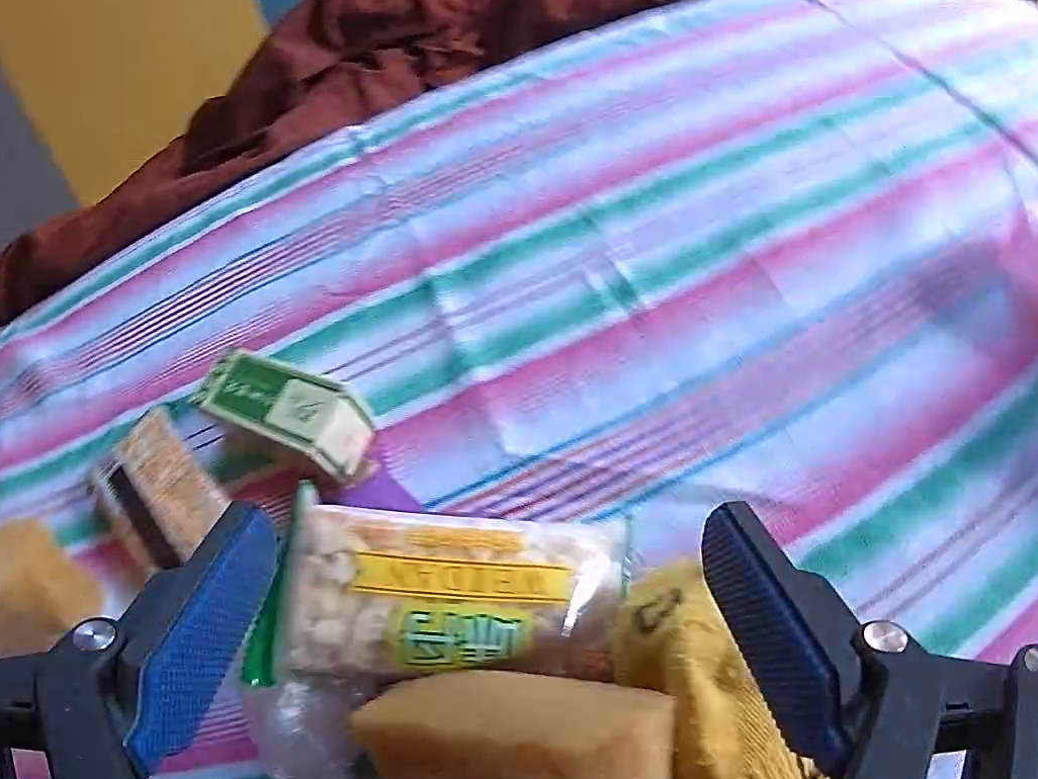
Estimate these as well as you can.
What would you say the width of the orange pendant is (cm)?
I don't see any orange pendant in this image.
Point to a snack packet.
(451, 604)
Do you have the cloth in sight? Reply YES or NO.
YES
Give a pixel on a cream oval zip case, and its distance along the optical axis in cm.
I'd need a view that shows the cream oval zip case, and this one doesn't.
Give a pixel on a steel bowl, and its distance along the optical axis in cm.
I don't see a steel bowl.
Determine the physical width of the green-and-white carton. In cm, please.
Around 2.9cm across.
